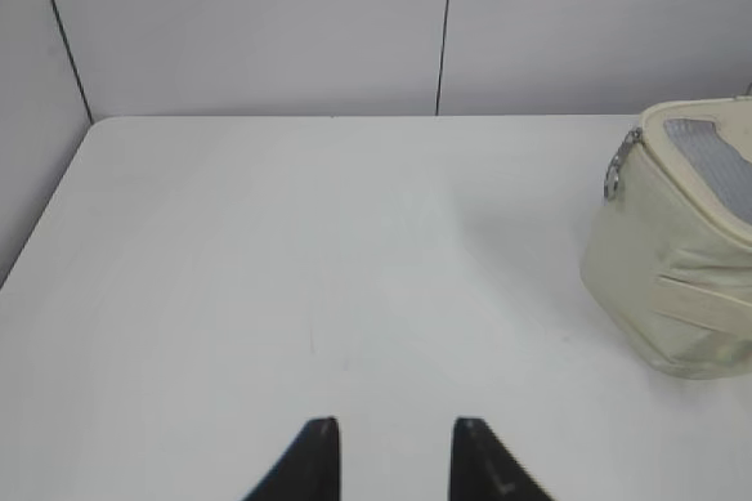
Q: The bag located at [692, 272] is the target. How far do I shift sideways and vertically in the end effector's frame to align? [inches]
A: 7.5 to the right, then 2.3 down
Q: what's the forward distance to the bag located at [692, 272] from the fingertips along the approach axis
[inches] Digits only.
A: 11.0
